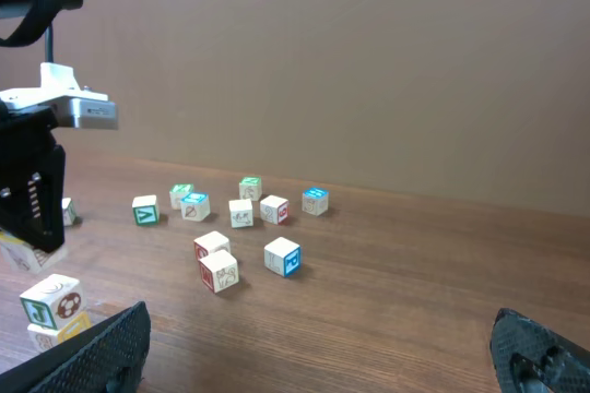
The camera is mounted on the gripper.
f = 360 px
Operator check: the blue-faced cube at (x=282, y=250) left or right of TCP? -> left
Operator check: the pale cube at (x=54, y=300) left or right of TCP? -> left
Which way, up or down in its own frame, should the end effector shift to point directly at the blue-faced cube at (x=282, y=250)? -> down
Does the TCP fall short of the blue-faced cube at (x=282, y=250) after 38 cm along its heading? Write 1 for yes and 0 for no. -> 0
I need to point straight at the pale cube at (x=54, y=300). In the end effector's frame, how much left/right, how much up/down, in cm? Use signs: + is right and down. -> -21.2, 12.0
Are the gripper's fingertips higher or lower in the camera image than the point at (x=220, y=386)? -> higher
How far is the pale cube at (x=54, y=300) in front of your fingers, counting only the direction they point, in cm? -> 14.4
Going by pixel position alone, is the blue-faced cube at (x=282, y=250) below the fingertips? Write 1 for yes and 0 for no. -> 0
